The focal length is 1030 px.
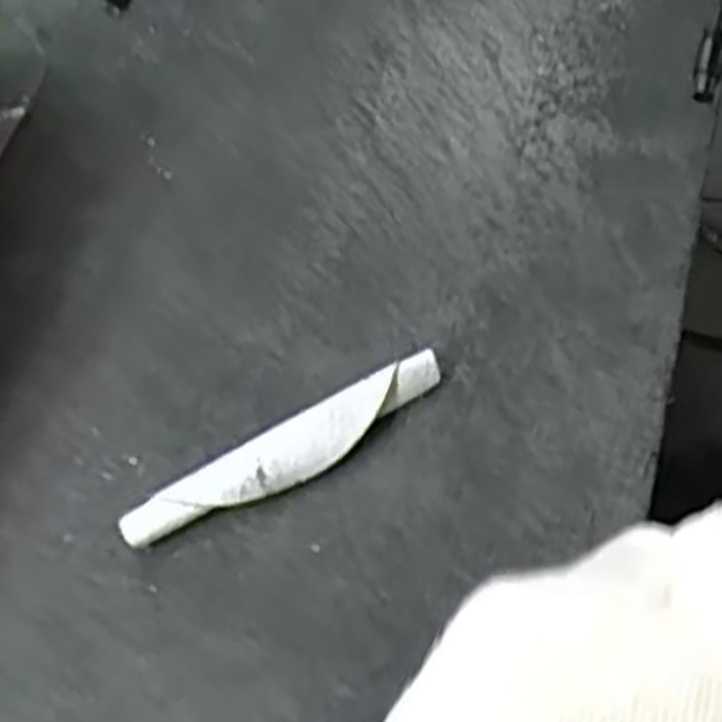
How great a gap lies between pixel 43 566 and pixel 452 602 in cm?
14.2

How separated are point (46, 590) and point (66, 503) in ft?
0.099

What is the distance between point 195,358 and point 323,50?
0.504 feet

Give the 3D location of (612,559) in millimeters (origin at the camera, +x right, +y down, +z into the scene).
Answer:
(66, 51, 271)

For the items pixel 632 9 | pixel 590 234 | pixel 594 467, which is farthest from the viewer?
pixel 632 9

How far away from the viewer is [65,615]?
37.8cm

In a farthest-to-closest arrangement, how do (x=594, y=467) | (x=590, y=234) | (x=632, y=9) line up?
(x=632, y=9), (x=590, y=234), (x=594, y=467)

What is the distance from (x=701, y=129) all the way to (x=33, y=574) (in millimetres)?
302

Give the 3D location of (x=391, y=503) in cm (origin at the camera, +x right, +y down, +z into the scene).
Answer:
(1.2, 4.8, 37.2)

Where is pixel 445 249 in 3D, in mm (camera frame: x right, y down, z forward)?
(34, -45, 410)

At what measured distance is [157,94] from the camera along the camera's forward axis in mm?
466

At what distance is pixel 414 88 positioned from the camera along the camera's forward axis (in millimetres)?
447

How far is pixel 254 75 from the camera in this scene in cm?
46.3

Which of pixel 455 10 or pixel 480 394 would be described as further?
pixel 455 10

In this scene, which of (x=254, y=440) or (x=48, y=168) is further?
(x=48, y=168)

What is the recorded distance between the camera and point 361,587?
1.186 feet

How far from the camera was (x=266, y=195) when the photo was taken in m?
0.435

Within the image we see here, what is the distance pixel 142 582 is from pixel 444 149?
202mm

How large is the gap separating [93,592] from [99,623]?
11 mm

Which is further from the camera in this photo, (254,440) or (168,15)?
(168,15)

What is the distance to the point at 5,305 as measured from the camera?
1.434ft

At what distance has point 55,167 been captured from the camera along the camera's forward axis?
45.4cm

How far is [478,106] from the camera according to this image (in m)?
0.438
